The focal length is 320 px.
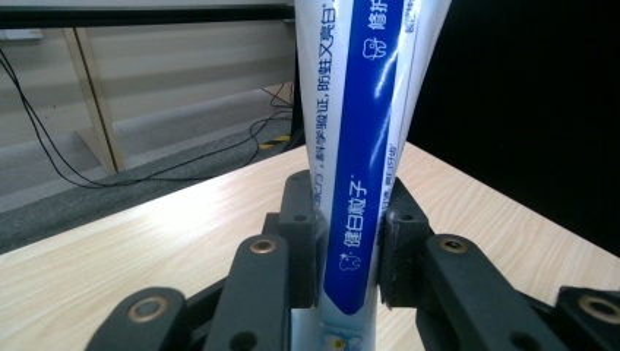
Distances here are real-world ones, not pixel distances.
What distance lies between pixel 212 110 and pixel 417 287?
6.888ft

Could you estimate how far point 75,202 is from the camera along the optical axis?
4.339ft

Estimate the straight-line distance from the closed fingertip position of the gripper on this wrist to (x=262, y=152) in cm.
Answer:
174.8

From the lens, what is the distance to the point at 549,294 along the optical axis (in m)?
0.364

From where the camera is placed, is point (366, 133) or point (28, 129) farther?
point (28, 129)

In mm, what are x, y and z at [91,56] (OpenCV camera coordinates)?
(-786, -429, 1130)

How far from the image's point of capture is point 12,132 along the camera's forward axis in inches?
42.43

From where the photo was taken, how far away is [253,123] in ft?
6.741

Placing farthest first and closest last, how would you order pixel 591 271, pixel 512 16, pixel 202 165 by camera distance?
1. pixel 202 165
2. pixel 512 16
3. pixel 591 271

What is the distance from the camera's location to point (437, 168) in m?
0.549

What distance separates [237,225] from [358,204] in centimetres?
32.5

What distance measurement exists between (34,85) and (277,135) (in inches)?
47.46

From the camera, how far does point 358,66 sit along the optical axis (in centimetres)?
7.0

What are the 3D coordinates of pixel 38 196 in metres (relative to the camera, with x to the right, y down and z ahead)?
(-1.129, 0.087, 1.308)

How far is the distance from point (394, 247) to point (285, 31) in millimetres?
1833

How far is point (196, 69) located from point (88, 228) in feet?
4.164

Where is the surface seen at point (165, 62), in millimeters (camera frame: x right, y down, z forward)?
(-612, -482, 1339)

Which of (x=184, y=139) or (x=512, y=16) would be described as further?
(x=184, y=139)

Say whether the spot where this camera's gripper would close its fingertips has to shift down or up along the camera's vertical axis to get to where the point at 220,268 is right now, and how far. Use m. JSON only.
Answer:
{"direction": "down", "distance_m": 0.090}

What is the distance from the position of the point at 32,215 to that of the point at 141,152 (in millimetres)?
515

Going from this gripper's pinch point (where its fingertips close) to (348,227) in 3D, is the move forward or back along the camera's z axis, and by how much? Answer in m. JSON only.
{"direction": "back", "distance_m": 0.032}

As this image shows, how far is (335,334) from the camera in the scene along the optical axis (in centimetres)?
9.1

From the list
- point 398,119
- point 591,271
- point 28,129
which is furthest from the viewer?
point 28,129

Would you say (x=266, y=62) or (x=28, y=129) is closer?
(x=28, y=129)

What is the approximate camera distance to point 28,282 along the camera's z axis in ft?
0.966

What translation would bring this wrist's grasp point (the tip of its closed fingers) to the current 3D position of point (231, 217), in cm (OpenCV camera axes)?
(-10.7, 4.4, 28.1)

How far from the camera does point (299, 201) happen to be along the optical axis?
0.284 ft
